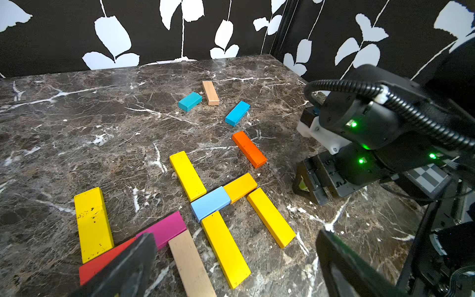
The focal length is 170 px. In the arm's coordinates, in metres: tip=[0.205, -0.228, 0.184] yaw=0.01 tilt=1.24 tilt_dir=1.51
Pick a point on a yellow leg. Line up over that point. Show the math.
Yellow leg: pixel (271, 217)
Spot straight below the gripper: (206, 280)
Gap right in the picture ≈ 0.099 m
Gap up in the picture ≈ 0.080 m
Picture right, in the arm's axes = (cos(yaw), sin(yaw)) = (cos(0.01), sin(0.01)) = (1.000, 0.010)
Picture up, in the arm's axes = (-sin(yaw), cos(yaw)) = (-0.010, 1.000)
Move = gap right * picture right + gap up * picture up = 0.099 * (1.000, 0.010) + 0.080 * (-0.010, 1.000) = (0.098, 0.081) m
Goal = tip + move = (0.205, -0.228) + (0.098, 0.081) = (0.303, -0.147) m
Distance to move = sqrt(0.098^2 + 0.081^2) = 0.127 m
Lined up to begin with (within 0.02 m)? 0.127 >= 0.02, so no
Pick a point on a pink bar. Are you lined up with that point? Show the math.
Pink bar: pixel (164, 229)
Spot straight below the gripper: (206, 280)
Gap right in the picture ≈ -0.063 m
Gap up in the picture ≈ 0.051 m
Picture right, in the arm's axes = (cos(yaw), sin(yaw)) = (cos(0.01), sin(0.01)) = (1.000, 0.010)
Picture up, in the arm's axes = (-sin(yaw), cos(yaw)) = (-0.010, 1.000)
Move = gap right * picture right + gap up * picture up = -0.063 * (1.000, 0.010) + 0.051 * (-0.010, 1.000) = (-0.064, 0.050) m
Goal = tip + move = (0.205, -0.228) + (-0.064, 0.050) = (0.141, -0.178) m
Distance to move = sqrt((-0.064)^2 + 0.050^2) = 0.081 m
Lined up (within 0.02 m)? 0.081 >= 0.02, so no
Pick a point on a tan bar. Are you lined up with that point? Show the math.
Tan bar: pixel (191, 264)
Spot straight below the gripper: (206, 280)
Gap right in the picture ≈ -0.021 m
Gap up in the picture ≈ 0.014 m
Picture right, in the arm's axes = (cos(yaw), sin(yaw)) = (cos(0.01), sin(0.01)) = (1.000, 0.010)
Picture up, in the arm's axes = (-sin(yaw), cos(yaw)) = (-0.010, 1.000)
Move = gap right * picture right + gap up * picture up = -0.021 * (1.000, 0.010) + 0.014 * (-0.010, 1.000) = (-0.021, 0.014) m
Goal = tip + move = (0.205, -0.228) + (-0.021, 0.014) = (0.184, -0.214) m
Distance to move = sqrt((-0.021)^2 + 0.014^2) = 0.025 m
Lined up (within 0.02 m)? 0.025 >= 0.02, so no
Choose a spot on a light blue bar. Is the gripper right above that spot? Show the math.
Light blue bar: pixel (210, 203)
Spot straight below the gripper: (206, 280)
Gap right in the picture ≈ -0.003 m
Gap up in the picture ≈ 0.092 m
Picture right, in the arm's axes = (cos(yaw), sin(yaw)) = (cos(0.01), sin(0.01)) = (1.000, 0.010)
Picture up, in the arm's axes = (-sin(yaw), cos(yaw)) = (-0.010, 1.000)
Move = gap right * picture right + gap up * picture up = -0.003 * (1.000, 0.010) + 0.092 * (-0.010, 1.000) = (-0.004, 0.092) m
Goal = tip + move = (0.205, -0.228) + (-0.004, 0.092) = (0.201, -0.136) m
Distance to move = sqrt((-0.004)^2 + 0.092^2) = 0.092 m
Lined up (within 0.02 m)? 0.092 >= 0.02, so no
